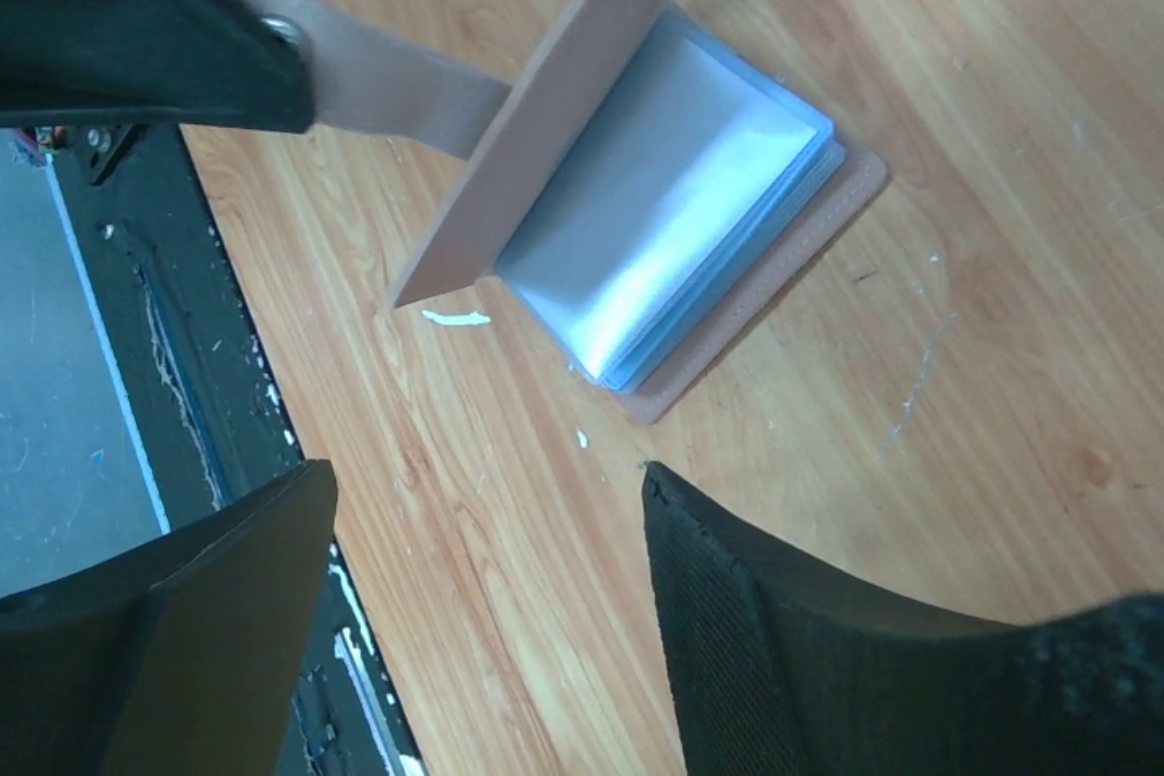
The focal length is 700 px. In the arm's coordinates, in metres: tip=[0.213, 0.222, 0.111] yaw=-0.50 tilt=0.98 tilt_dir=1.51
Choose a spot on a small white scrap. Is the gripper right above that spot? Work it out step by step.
Small white scrap: pixel (471, 319)
Where the gripper would land: (651, 438)
Error right in the image: about -0.074 m
Error up in the image: about 0.043 m
Image right, in the arm's axes = (cos(yaw), sin(yaw)) = (cos(-0.50), sin(-0.50)) = (0.878, -0.479)
Image up, in the arm's axes = (-sin(yaw), cos(yaw)) = (0.479, 0.878)
Move = error right * image right + error up * image up = -0.074 * (0.878, -0.479) + 0.043 * (0.479, 0.878) = (-0.044, 0.073) m
New position = tip + move = (0.213, 0.222) + (-0.044, 0.073) = (0.169, 0.295) m
Length of the move = sqrt((-0.044)^2 + 0.073^2) = 0.085 m
Lined up (within 0.02 m)? 0.085 >= 0.02, so no
